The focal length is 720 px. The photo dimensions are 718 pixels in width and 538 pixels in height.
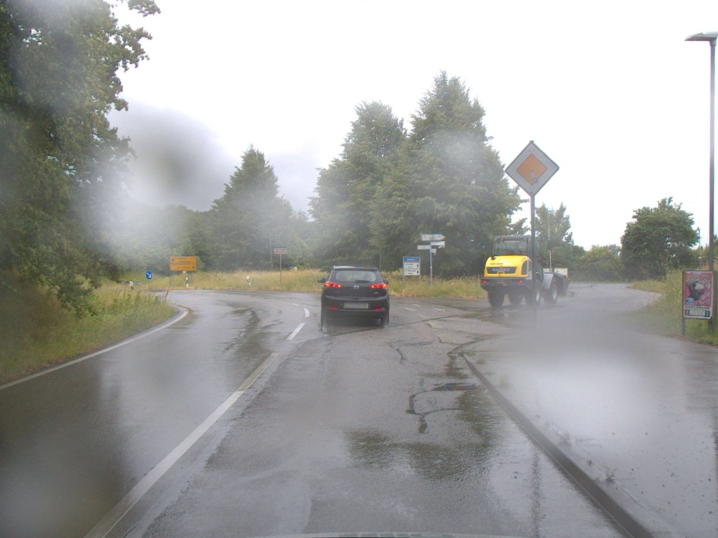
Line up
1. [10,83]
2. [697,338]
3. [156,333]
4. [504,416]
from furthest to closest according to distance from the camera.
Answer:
[156,333] > [697,338] > [10,83] > [504,416]

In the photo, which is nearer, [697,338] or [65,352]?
[65,352]

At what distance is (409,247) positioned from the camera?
1628 inches

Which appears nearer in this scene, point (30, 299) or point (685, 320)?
point (685, 320)

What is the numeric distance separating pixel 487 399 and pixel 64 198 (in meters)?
9.68

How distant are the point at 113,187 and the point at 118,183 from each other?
103 centimetres

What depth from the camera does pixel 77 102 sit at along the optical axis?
9524 mm

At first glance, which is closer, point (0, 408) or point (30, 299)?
point (0, 408)

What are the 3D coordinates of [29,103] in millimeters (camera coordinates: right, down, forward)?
(-4256, -2035, 9349)

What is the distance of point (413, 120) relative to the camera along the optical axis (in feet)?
143

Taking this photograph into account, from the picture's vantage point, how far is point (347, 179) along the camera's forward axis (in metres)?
50.8

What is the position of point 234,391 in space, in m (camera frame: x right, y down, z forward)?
(-1.55, 1.46, 9.08)

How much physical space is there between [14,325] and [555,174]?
1163 centimetres

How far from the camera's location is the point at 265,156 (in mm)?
69179

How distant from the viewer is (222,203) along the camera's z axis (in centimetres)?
6801

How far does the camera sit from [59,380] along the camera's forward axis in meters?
10.00

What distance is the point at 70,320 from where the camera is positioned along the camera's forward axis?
18065 millimetres

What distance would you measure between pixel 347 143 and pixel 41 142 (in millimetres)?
42806

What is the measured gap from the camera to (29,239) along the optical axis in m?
11.4

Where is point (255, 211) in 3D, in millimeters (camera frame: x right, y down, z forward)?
(-9599, -5075, 66785)

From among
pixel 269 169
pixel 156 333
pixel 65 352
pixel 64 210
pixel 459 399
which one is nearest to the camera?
pixel 459 399

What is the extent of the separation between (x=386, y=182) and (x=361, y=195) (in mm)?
6043

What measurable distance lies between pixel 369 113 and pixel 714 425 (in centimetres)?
4727
